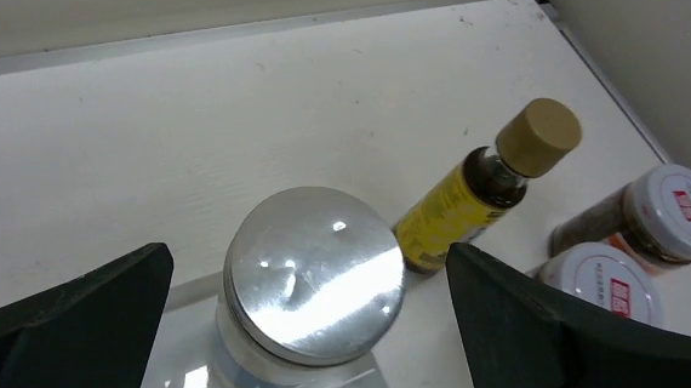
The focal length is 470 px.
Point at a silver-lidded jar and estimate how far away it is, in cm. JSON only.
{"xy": [313, 268], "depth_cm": 15.0}
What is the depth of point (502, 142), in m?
0.221
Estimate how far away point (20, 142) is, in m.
0.305
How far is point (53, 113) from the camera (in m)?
0.319
